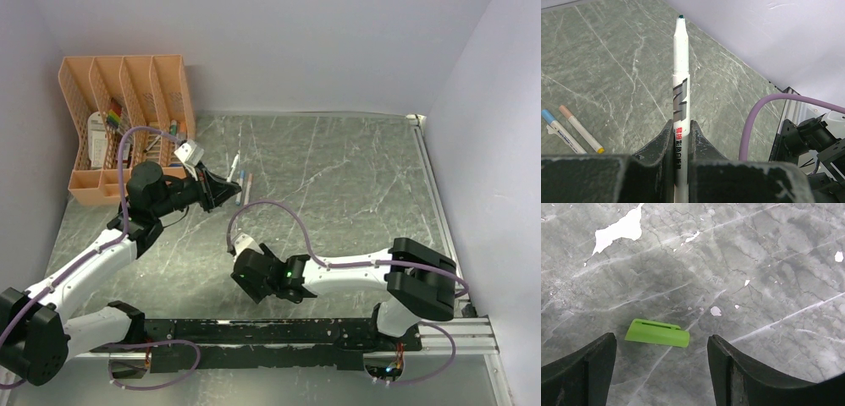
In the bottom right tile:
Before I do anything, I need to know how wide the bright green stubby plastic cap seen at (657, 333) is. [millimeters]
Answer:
Around 14 millimeters, I'd say.
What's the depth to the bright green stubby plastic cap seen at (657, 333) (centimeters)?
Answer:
That's 15.2 centimeters.
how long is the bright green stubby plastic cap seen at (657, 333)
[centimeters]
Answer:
4.1 centimeters.
